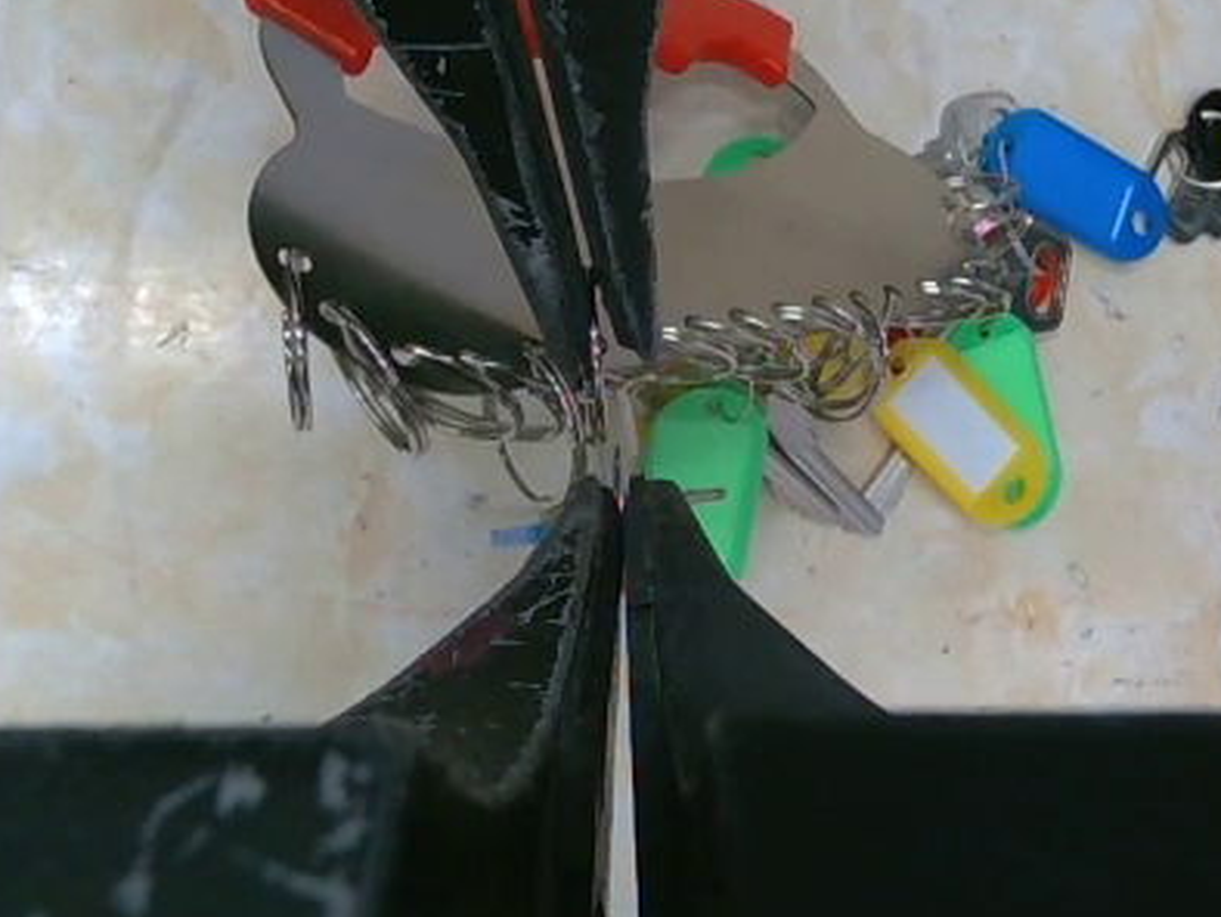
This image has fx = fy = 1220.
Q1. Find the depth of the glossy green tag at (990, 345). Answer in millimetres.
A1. I'd estimate 260 mm.

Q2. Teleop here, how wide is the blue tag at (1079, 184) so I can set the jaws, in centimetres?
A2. Something like 1.9 cm.

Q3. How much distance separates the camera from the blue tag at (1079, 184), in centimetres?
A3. Maybe 25.9 cm.

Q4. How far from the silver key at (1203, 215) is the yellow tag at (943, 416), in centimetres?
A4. Close to 8.5 cm.

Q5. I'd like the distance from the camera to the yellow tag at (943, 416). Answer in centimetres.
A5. About 25.6 cm from the camera.

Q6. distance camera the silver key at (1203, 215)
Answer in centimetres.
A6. About 28.3 cm from the camera.

